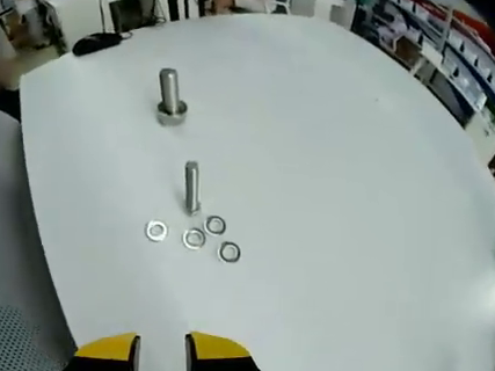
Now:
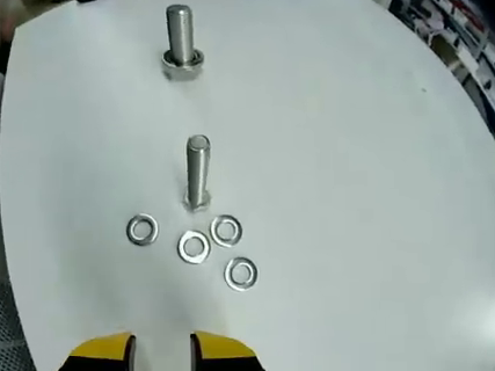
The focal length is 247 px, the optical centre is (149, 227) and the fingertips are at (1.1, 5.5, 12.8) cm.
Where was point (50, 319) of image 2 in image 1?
[86, 301]
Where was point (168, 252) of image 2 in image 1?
[175, 243]
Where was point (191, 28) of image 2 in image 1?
[177, 85]
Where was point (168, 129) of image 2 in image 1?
[165, 159]
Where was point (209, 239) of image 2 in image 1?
[203, 232]
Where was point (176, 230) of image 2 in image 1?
[180, 228]
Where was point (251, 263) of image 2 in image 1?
[236, 245]
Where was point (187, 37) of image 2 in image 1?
[175, 93]
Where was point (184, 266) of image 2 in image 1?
[187, 251]
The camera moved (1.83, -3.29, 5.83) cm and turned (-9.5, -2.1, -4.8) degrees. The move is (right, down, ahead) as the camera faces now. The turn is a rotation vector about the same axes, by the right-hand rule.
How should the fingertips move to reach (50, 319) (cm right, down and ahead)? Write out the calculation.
Same point in image 1: (86, 301)
Lens distortion: too large to triangulate
Depth ≈ 14.4 cm
Right of the camera ≈ -6.5 cm
Down from the camera ≈ 6.0 cm
From the fingertips = (right, down, depth) - fingertips = (-6.5, 6.0, 14.4) - (1.1, 5.5, 12.8) = (-7.6, 0.5, 1.6) cm
Between the fingers? no
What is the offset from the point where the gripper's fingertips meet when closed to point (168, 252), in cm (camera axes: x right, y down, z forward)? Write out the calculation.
Same point in image 1: (175, 243)
Lens distortion: small
Without the rotation = (175, 243) rotated by (9.5, 2.1, 4.8) degrees = (185, 204)
Parallax in y = 204 - 252 = -48 px
Pixels from centre = 204 - 227 = -23 px
Depth = (focal length · move down - pixels from centre · move ahead) / parallax = (247 · (-3.29) - (-23) · 5.83) / (-48) = (-812.63 - (-134.09)) / (-48) = -678.54 / (-48) = 14.1 cm
Right of the camera = (x - centre x) · depth / focal length = (168 - 149) · 14.1 / 247 = 1.1 cm
Down from the camera = (y - centre y) · depth / focal length = (252 - 227) · 14.1 / 247 = 1.4 cm
From the fingertips = (right, down, depth) - fingertips = (1.1, 1.4, 14.1) - (1.1, 5.5, 12.8) = (0.0, -4.1, 1.3) cm
Between the fingers? no
